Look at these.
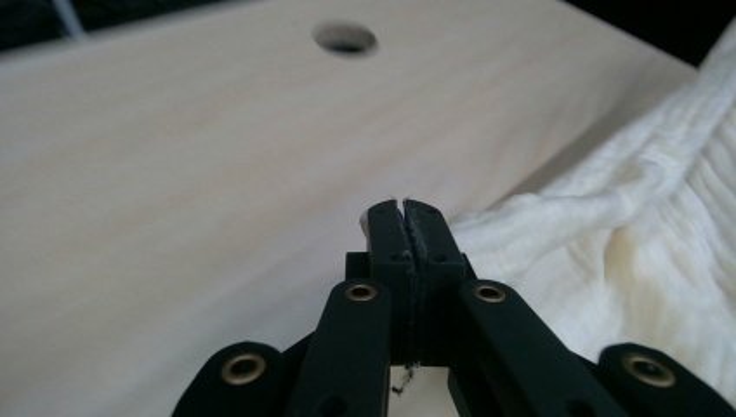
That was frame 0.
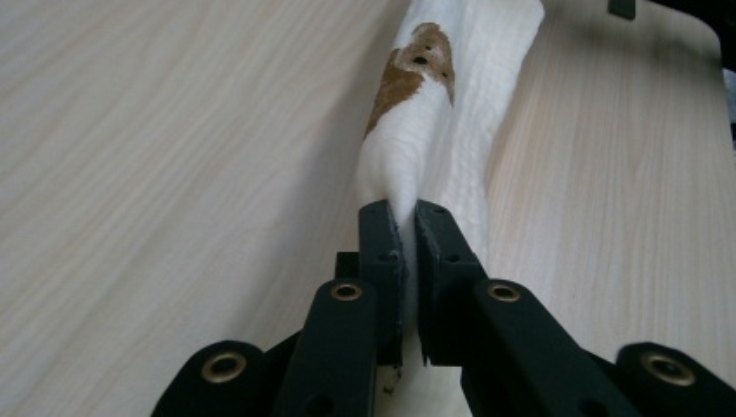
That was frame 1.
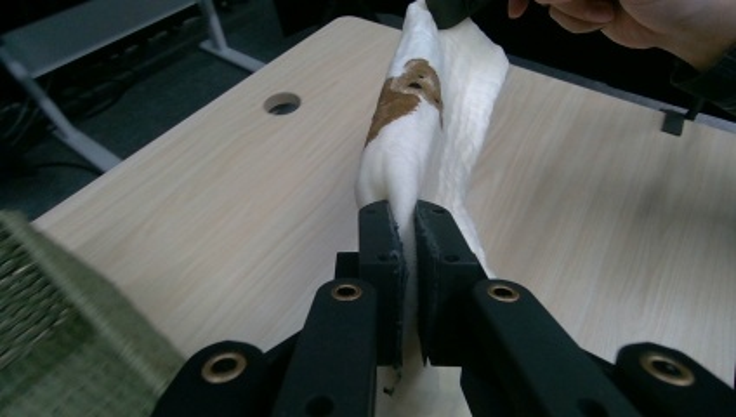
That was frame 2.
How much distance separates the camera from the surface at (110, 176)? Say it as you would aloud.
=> forty-two centimetres
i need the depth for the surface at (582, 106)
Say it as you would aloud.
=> forty-eight centimetres
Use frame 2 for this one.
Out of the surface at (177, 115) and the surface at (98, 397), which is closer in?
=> the surface at (98, 397)
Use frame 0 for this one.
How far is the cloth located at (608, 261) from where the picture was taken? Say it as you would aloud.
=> eighteen centimetres
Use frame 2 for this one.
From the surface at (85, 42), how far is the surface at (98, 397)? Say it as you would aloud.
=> one hundred sixty-two centimetres
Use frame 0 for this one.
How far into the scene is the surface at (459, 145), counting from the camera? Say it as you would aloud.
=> twenty-one centimetres
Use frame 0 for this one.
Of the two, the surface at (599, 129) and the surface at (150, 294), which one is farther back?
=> the surface at (599, 129)
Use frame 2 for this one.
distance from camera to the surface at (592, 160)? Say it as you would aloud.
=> forty-two centimetres
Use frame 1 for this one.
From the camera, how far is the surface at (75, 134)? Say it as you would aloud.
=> nineteen centimetres
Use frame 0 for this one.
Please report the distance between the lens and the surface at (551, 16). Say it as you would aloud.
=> thirty-three centimetres
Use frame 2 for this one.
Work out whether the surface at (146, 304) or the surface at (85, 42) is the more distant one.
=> the surface at (85, 42)
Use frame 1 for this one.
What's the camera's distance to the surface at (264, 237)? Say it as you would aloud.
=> eighteen centimetres
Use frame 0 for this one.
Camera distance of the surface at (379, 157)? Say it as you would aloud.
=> twenty centimetres
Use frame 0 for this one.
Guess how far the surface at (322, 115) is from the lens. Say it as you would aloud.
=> twenty-one centimetres
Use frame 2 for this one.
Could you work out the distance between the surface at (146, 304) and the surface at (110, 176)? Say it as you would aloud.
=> eighteen centimetres
